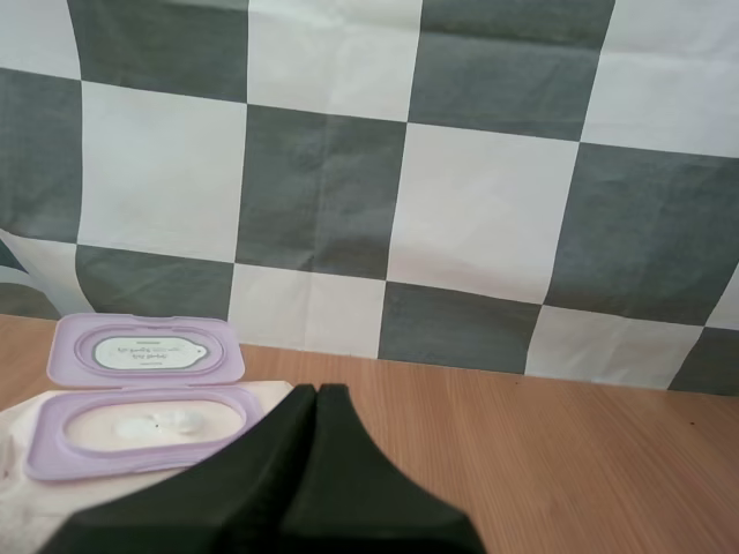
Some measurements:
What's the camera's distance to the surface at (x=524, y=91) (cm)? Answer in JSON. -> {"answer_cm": 39.3}
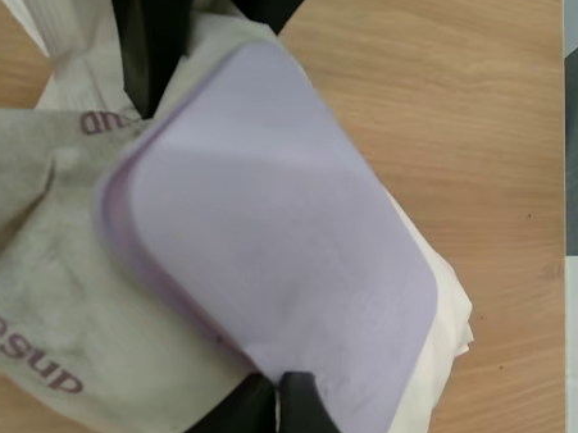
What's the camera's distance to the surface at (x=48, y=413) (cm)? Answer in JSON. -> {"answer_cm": 17.5}
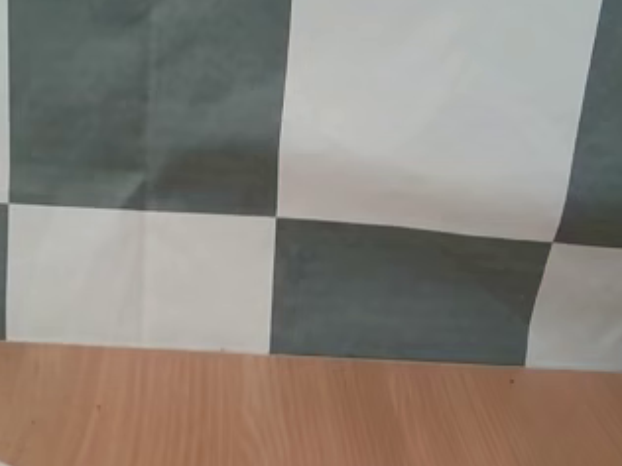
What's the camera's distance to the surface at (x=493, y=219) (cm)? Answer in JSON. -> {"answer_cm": 43.7}
